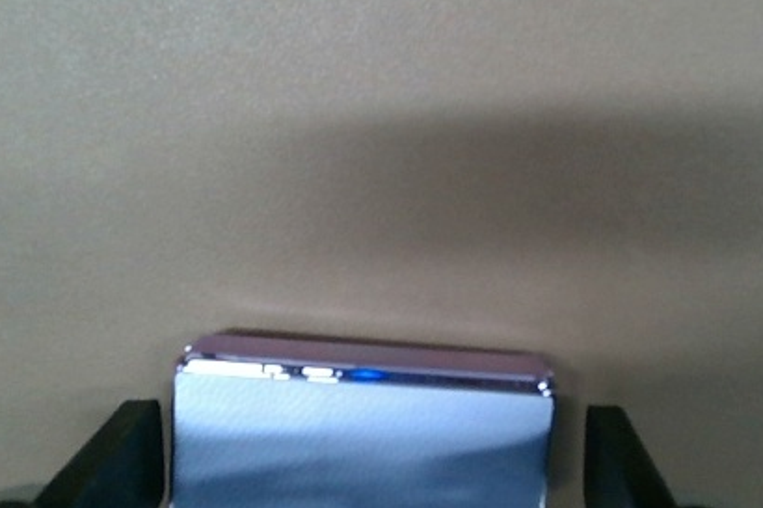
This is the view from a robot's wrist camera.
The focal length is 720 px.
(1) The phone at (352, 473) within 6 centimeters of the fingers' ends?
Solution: yes
